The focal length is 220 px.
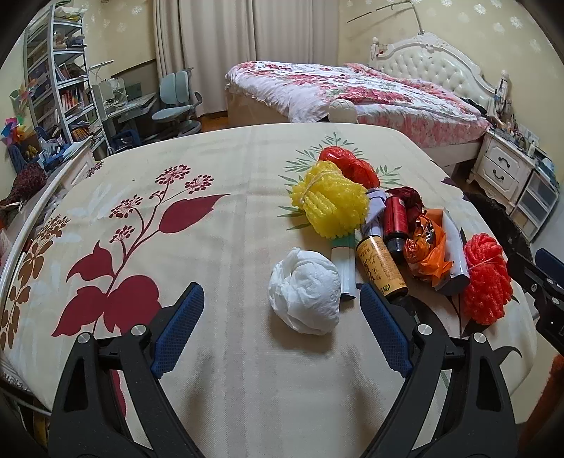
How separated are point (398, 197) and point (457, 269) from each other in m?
0.10

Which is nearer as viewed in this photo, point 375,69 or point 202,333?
point 202,333

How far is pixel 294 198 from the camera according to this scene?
200mm

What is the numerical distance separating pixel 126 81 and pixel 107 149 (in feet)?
4.18

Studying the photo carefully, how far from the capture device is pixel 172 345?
0.07 meters

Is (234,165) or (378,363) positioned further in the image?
(234,165)

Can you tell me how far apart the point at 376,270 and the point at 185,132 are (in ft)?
7.91

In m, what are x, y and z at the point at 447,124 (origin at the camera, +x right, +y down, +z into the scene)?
(0.893, -0.561, 0.829)

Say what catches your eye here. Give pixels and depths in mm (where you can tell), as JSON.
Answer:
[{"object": "yellow foam net", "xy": [331, 200]}, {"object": "orange wrapper", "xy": [428, 248], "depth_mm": 137}, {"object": "orange bottle", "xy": [381, 266], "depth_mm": 144}, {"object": "red can", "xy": [396, 220], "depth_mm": 176}, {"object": "red foam net", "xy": [486, 278]}, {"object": "crumpled white tissue", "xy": [305, 290], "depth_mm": 120}]

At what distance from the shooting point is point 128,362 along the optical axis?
0.156 feet

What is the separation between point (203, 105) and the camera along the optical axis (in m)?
2.38

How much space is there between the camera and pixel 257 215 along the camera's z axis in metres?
0.21

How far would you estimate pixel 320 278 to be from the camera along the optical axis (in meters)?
0.12

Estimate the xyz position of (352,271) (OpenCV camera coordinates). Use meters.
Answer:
(0.052, 0.033, 0.155)

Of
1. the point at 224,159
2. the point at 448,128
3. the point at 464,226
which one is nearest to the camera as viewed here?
the point at 464,226

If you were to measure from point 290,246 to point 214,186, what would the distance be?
130 millimetres

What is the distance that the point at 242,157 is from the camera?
30.8 cm

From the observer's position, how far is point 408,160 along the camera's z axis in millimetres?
307
